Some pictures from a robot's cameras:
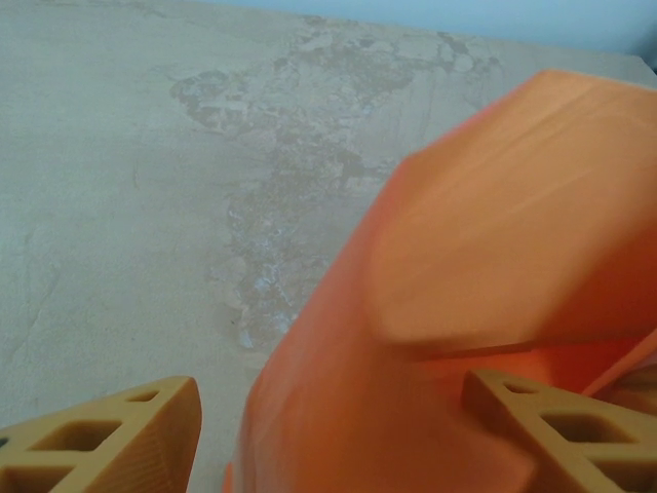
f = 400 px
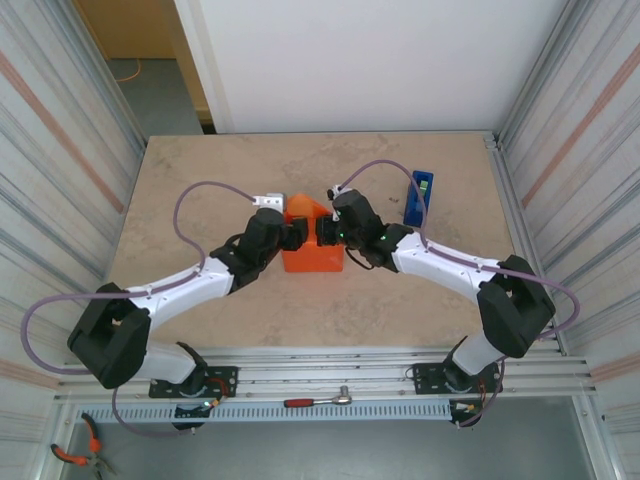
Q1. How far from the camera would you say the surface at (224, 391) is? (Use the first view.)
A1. 0.225 m

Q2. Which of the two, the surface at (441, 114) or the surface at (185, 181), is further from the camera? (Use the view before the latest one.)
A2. The surface at (441, 114)

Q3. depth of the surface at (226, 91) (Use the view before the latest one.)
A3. 0.355 m

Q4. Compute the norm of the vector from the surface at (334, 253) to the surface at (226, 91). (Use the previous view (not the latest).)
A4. 0.183 m

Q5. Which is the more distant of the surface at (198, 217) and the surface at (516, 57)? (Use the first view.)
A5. The surface at (516, 57)

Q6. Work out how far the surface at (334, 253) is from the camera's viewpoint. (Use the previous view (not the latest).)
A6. 0.290 m

